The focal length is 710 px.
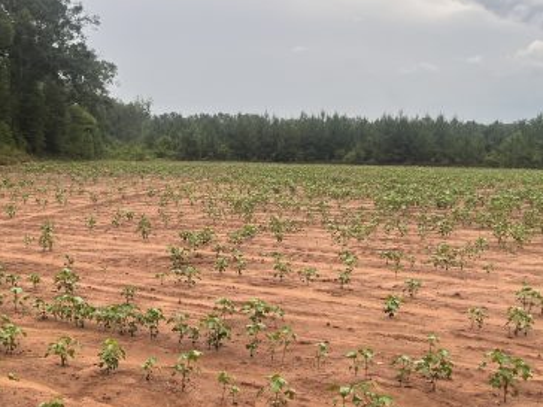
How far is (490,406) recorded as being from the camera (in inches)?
219

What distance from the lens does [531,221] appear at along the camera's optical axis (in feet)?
56.4

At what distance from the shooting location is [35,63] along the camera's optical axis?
5370cm

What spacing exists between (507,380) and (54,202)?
16.5m

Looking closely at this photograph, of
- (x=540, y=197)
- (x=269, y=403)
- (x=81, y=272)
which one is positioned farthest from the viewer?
(x=540, y=197)

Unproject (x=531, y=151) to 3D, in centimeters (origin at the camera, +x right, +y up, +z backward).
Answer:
(2714, 536, -7827)

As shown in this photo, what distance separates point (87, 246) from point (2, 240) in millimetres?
1663

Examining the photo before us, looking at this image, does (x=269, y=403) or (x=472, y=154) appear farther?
(x=472, y=154)

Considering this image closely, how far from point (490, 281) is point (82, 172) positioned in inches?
1144

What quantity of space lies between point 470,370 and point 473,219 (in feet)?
38.0

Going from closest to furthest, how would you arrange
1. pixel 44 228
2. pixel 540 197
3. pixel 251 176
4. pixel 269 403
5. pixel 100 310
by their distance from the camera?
pixel 269 403, pixel 100 310, pixel 44 228, pixel 540 197, pixel 251 176

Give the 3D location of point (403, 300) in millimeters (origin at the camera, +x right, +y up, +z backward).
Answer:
(1598, -1185, -8816)

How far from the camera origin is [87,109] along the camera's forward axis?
59997mm

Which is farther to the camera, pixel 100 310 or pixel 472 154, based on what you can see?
pixel 472 154

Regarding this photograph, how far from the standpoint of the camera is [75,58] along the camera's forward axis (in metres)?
54.6

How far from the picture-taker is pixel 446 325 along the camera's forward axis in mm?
7790

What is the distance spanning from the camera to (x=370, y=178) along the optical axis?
37.2 m

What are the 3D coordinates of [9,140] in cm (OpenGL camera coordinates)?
(-1811, 437, -4849)

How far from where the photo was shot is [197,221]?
16546 mm

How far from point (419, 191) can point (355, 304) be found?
17.7m

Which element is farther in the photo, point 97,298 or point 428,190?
point 428,190

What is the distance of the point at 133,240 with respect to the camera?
1309cm

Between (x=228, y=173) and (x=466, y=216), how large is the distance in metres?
22.8
